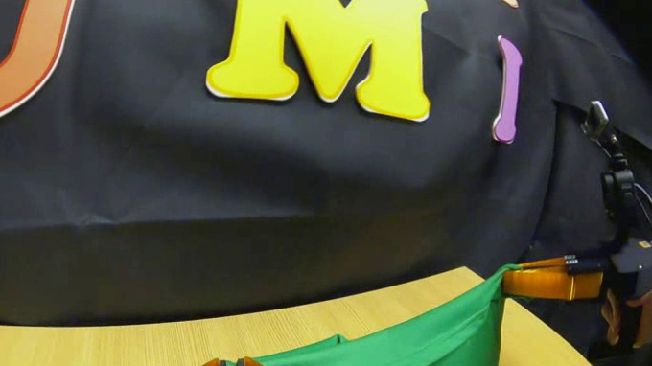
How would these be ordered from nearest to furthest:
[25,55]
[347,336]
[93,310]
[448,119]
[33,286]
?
[25,55]
[33,286]
[93,310]
[347,336]
[448,119]

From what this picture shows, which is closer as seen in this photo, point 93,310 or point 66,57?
point 66,57

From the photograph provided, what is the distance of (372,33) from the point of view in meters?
0.40

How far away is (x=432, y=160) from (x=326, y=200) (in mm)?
224

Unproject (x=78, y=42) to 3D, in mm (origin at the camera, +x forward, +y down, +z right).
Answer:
(225, -200, -245)

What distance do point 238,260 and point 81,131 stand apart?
26.6 cm

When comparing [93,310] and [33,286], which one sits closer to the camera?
[33,286]

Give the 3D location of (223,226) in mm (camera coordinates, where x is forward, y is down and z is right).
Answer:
(349, 59, -122)

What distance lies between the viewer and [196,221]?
32.9 cm

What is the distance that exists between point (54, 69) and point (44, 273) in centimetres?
28.6

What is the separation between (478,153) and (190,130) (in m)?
0.49

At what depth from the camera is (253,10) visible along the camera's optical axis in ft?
1.04

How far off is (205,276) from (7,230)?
0.27 m

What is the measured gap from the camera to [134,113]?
0.28 m

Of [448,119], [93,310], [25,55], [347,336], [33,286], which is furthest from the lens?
[448,119]

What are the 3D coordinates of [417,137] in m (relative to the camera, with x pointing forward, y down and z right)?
(0.476, -0.086, 0.149)

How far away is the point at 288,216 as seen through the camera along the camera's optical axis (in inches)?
15.30

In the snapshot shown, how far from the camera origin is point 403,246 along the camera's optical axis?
0.53m

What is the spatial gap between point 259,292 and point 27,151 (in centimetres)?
37.9

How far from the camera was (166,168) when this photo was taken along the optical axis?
1.000 feet

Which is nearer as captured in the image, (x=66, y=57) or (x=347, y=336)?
(x=66, y=57)

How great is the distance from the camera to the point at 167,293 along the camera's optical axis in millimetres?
334

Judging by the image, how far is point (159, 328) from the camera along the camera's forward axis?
0.32 m
